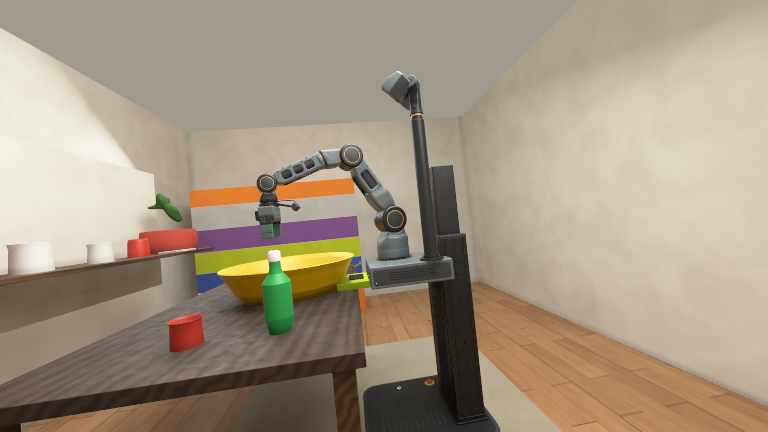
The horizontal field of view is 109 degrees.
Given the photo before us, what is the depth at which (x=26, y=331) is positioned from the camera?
181.8cm

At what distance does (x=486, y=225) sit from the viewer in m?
3.91

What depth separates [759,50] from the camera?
124.1 centimetres

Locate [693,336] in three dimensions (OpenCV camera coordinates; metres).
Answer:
(1.777, 0.692, 1.593)

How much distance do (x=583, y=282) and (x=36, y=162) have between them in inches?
145.08

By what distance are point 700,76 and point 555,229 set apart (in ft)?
4.68

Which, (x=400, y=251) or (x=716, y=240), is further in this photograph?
(x=716, y=240)

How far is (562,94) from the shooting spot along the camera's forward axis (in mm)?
2356

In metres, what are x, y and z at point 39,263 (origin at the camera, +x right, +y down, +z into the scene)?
(-1.380, 0.190, 1.111)

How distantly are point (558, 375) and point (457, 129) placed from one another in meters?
3.53

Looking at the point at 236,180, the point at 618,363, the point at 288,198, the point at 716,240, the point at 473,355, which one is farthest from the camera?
the point at 236,180

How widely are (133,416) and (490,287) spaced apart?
3.77 meters

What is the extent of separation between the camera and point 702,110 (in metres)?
1.46

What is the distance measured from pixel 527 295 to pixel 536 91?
214.3 cm

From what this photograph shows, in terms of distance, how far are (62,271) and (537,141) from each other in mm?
3356

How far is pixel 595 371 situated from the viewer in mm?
1736

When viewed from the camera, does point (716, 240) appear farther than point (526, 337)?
No

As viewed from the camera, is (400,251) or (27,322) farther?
(27,322)

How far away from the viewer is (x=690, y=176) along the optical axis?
5.034 feet

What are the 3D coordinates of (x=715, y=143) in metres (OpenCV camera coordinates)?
(1.694, -0.370, 1.418)

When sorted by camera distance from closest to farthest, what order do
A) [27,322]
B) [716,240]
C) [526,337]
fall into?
[27,322], [716,240], [526,337]

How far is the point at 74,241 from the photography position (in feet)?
5.23

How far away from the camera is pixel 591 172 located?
2.15 meters
